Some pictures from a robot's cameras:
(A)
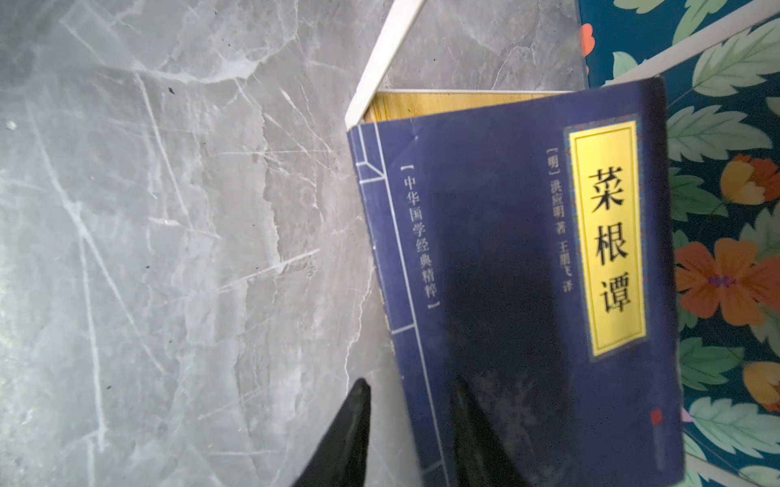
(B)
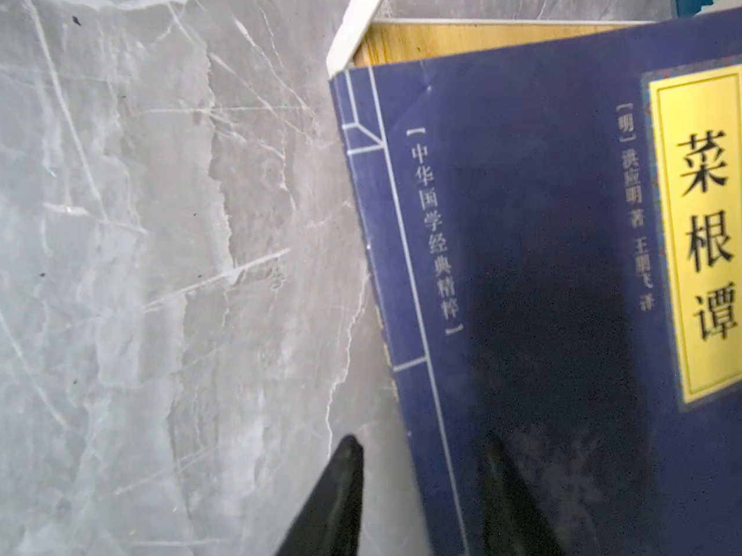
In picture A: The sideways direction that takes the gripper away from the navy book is left.
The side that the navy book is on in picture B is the right.
